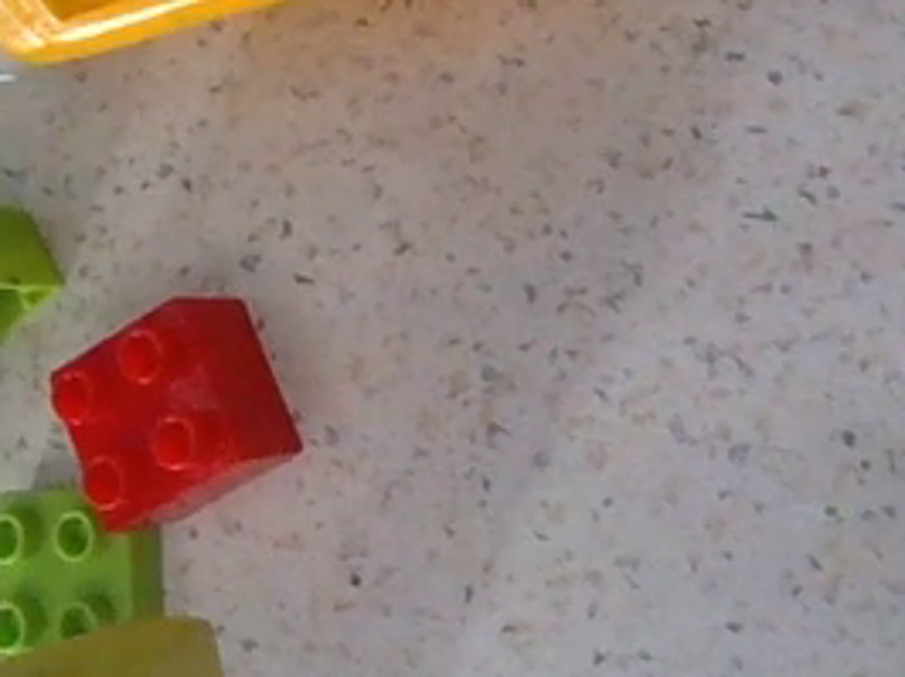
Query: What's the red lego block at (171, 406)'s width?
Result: 0.035 metres.
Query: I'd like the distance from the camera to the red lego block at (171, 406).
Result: 0.228 metres.
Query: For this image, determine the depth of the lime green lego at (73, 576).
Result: 0.243 metres.
